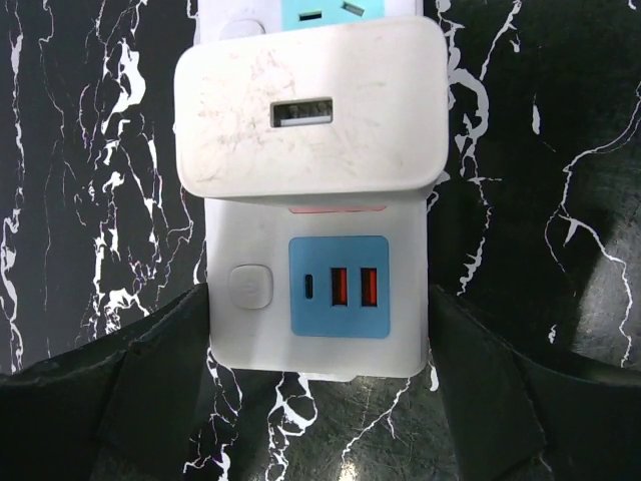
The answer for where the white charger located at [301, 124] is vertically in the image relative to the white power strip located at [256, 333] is up.
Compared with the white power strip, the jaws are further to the right in the image.
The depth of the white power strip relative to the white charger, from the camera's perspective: farther.
